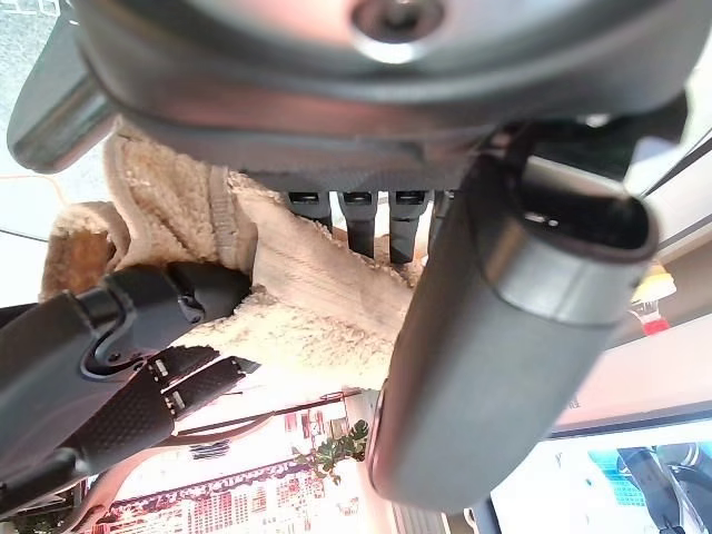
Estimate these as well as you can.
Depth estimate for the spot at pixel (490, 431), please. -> 6.7 cm
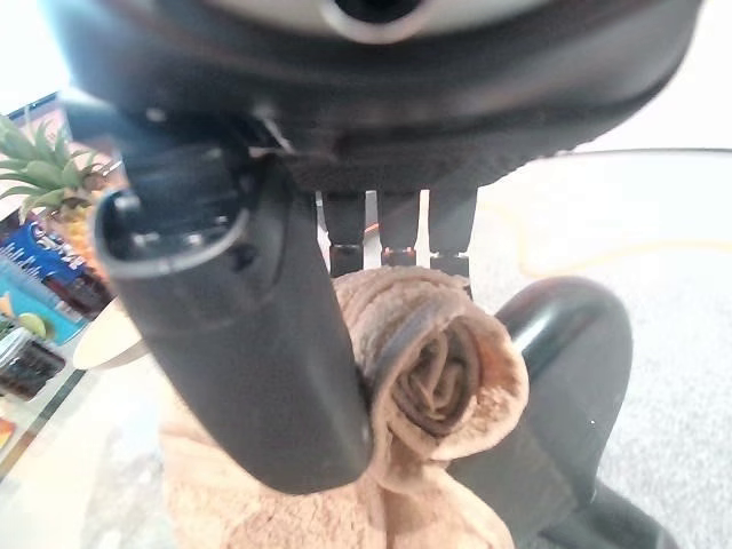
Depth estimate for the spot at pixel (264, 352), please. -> 6.2 cm
